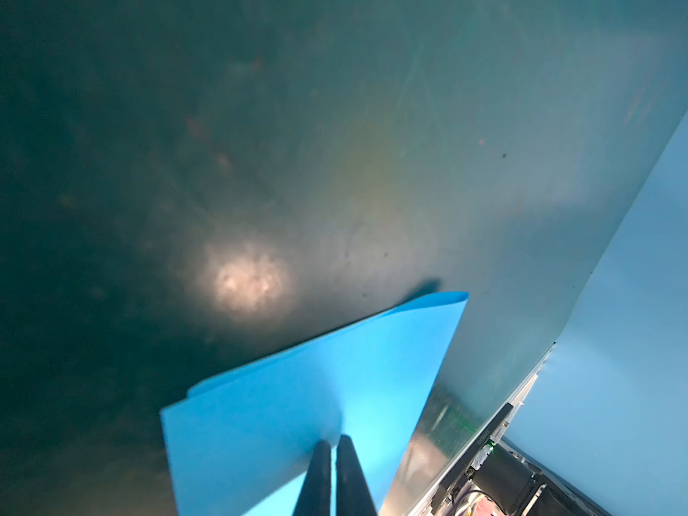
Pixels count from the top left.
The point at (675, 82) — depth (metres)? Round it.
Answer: I'd estimate 0.24 m.
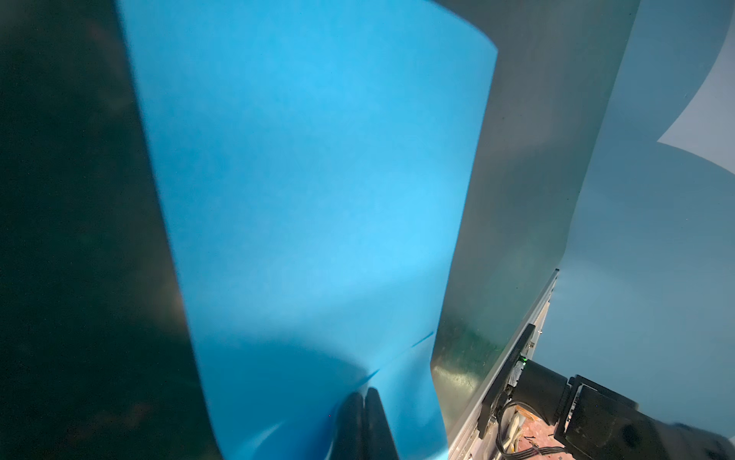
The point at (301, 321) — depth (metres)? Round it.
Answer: I'd estimate 0.06 m.
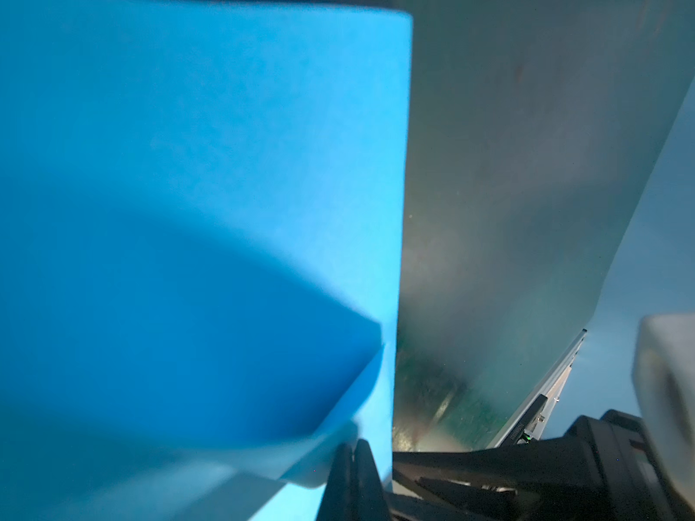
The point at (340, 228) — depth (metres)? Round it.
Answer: I'd estimate 0.07 m.
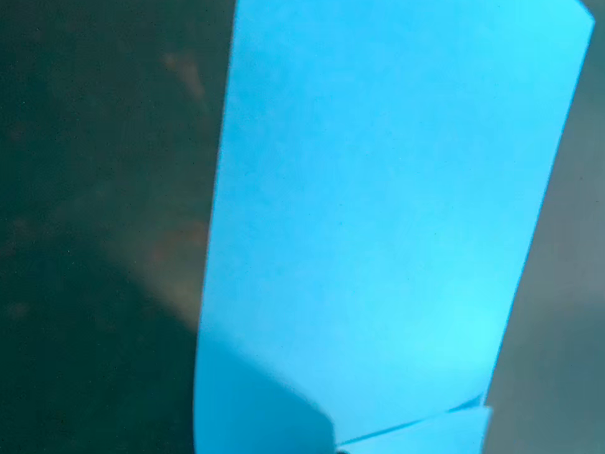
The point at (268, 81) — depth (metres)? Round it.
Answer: I'd estimate 0.06 m.
